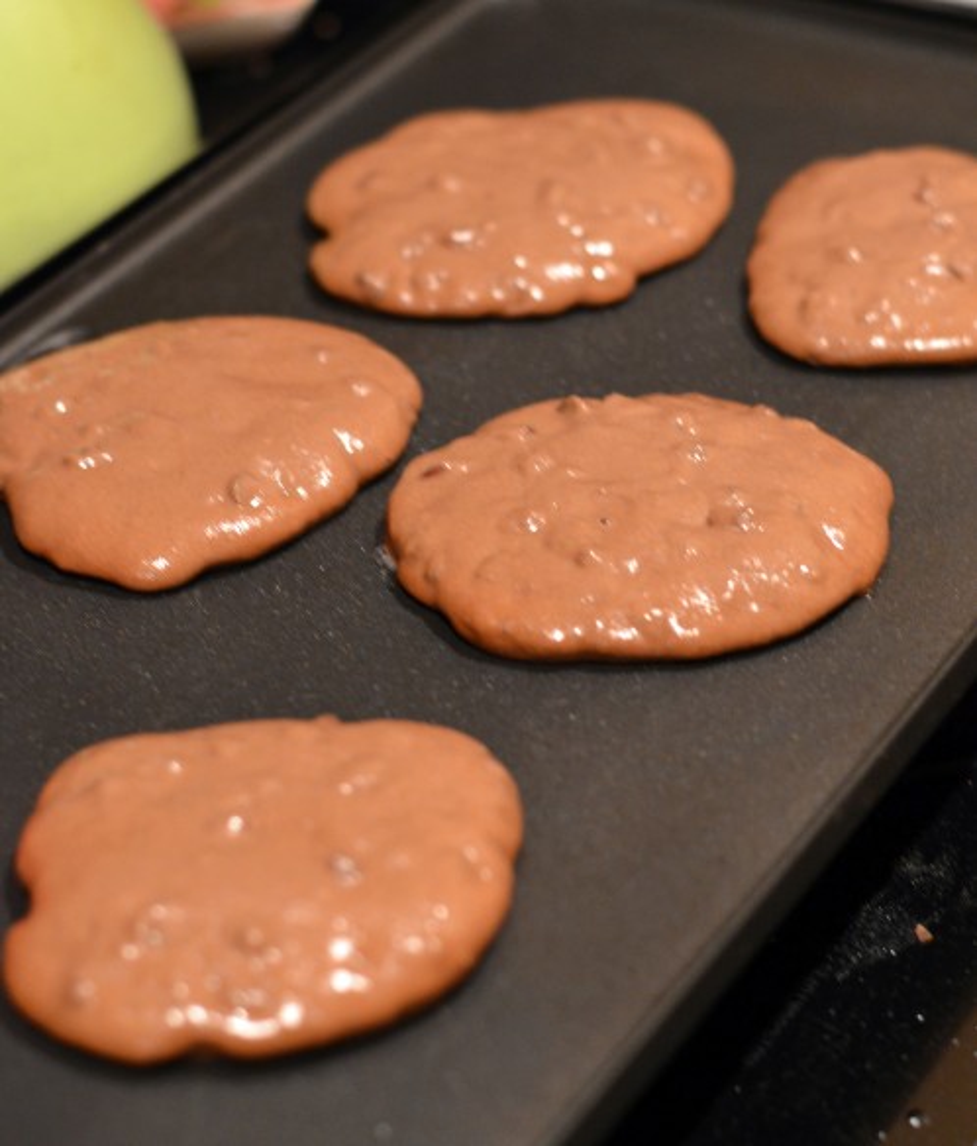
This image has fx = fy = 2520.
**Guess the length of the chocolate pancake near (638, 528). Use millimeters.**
100

